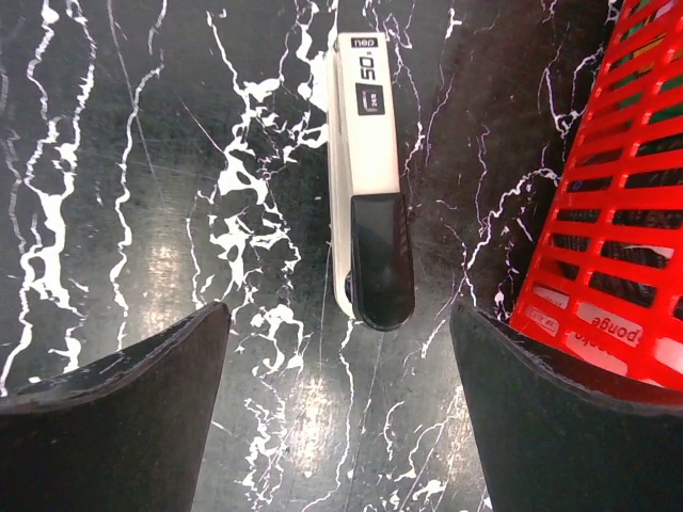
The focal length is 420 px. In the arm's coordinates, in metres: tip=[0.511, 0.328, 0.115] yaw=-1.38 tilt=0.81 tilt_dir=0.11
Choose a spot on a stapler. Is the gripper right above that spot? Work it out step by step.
Stapler: at (370, 240)
Going straight down, the gripper lands at: (329, 282)
Error right in the picture ≈ 0.017 m
Error up in the picture ≈ 0.025 m
Picture right, in the arm's axes = (cos(yaw), sin(yaw)) = (cos(-1.38), sin(-1.38)) = (0.190, -0.982)
Picture up, in the arm's axes = (-sin(yaw), cos(yaw)) = (0.982, 0.190)
Move = error right × picture right + error up × picture up = 0.017 × (0.190, -0.982) + 0.025 × (0.982, 0.190) = (0.028, -0.012) m
New position = tip + move = (0.511, 0.328) + (0.028, -0.012) = (0.539, 0.316) m
Length of the move = √(0.028² + (-0.012)²) = 0.030 m
Lined up (within 0.02 m)? 0.030 ≥ 0.02, so no
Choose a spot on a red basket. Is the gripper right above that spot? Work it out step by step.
Red basket: at (603, 283)
Going straight down, the gripper lands at: (329, 282)
Error right in the picture ≈ 0.117 m
Error up in the picture ≈ 0.007 m
Picture right, in the arm's axes = (cos(yaw), sin(yaw)) = (cos(-1.38), sin(-1.38)) = (0.190, -0.982)
Picture up, in the arm's axes = (-sin(yaw), cos(yaw)) = (0.982, 0.190)
Move = error right × picture right + error up × picture up = 0.117 × (0.190, -0.982) + 0.007 × (0.982, 0.190) = (0.029, -0.114) m
New position = tip + move = (0.511, 0.328) + (0.029, -0.114) = (0.540, 0.214) m
Length of the move = √(0.029² + (-0.114)²) = 0.118 m
Lined up (within 0.02 m)? 0.118 ≥ 0.02, so no
